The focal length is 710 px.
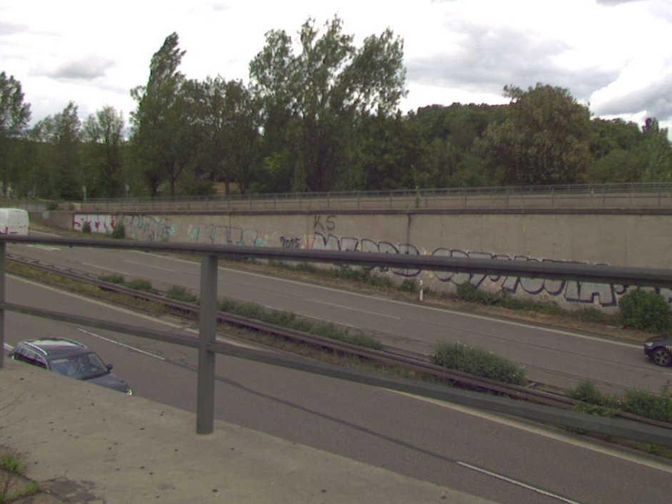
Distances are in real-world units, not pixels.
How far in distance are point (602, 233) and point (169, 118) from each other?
4352cm

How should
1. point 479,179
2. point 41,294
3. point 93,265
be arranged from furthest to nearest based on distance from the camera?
1. point 479,179
2. point 93,265
3. point 41,294

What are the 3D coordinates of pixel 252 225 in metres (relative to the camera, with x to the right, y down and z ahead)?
(-5.90, -1.81, 50.15)

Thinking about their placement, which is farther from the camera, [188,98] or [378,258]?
[188,98]

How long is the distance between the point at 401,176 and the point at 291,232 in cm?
1076

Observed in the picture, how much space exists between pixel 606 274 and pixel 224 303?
17.7 metres

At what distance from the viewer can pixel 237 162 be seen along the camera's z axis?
226 feet

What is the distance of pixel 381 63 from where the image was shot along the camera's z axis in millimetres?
65418

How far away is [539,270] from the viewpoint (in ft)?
118

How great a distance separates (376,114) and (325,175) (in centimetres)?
1890

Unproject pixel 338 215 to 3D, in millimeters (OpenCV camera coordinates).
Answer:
(137, -2205, 44609)

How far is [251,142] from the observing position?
75.7m

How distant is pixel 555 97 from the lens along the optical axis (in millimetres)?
46125

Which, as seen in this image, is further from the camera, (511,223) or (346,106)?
(346,106)

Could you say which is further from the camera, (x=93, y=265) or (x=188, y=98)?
(x=188, y=98)

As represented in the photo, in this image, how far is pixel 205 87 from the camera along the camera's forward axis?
6421 cm

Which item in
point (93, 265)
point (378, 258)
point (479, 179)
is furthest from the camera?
point (479, 179)

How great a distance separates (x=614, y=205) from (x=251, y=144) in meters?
44.0

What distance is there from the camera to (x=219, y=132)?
62.0 m

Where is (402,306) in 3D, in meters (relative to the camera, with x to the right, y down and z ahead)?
(3.41, 2.72, 37.44)

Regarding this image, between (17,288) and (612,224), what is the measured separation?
30169 millimetres

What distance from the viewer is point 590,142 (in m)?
46.2

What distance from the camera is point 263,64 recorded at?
64.6m
